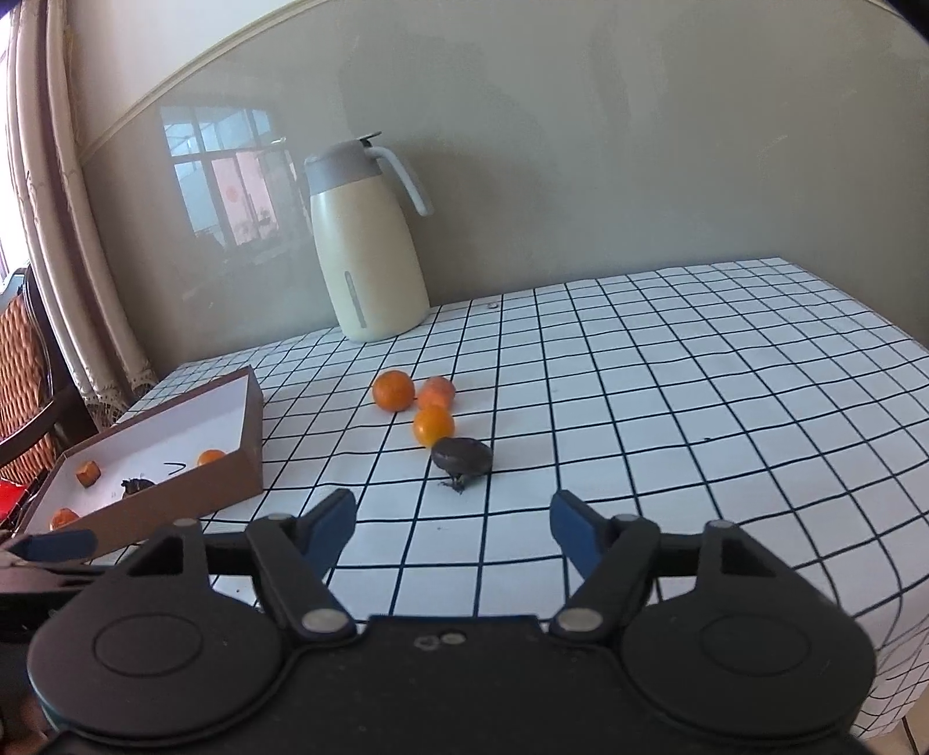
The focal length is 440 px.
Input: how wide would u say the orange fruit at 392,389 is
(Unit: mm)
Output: 39 millimetres
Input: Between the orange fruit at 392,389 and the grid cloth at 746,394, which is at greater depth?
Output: the orange fruit
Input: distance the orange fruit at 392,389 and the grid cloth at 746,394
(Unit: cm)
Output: 30 centimetres
